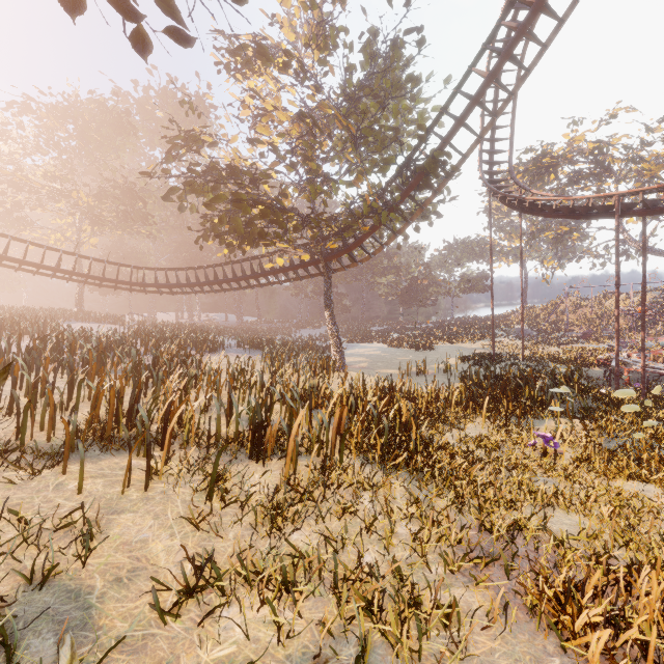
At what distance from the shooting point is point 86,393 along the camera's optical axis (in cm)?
919

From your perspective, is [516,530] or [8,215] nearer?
[516,530]

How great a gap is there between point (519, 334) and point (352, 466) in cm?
4715

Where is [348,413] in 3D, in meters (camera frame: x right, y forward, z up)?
(0.50, 10.27, -2.52)

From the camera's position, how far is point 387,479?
5.68 meters

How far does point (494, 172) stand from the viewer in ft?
79.4

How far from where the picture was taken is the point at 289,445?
5.49m

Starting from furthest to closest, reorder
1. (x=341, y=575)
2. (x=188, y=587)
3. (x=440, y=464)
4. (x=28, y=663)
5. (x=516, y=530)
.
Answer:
(x=440, y=464), (x=516, y=530), (x=341, y=575), (x=188, y=587), (x=28, y=663)

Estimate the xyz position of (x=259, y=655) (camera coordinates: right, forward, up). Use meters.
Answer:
(-0.57, 2.61, -2.54)

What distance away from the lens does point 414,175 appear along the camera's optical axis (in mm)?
15781

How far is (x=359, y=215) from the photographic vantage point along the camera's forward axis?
1580cm

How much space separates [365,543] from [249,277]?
21407 mm

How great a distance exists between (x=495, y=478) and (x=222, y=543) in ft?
17.8

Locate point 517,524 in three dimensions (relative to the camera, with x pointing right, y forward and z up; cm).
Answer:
(256, 460, -267)

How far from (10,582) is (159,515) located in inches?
57.6

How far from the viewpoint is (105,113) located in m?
37.2

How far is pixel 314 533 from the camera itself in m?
4.28

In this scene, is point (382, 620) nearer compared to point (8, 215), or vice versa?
point (382, 620)

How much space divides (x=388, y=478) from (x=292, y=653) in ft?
10.8

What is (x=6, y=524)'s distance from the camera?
378cm

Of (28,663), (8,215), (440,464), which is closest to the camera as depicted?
(28,663)

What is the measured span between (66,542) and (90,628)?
1.34 meters

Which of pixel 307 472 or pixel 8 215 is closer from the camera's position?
pixel 307 472
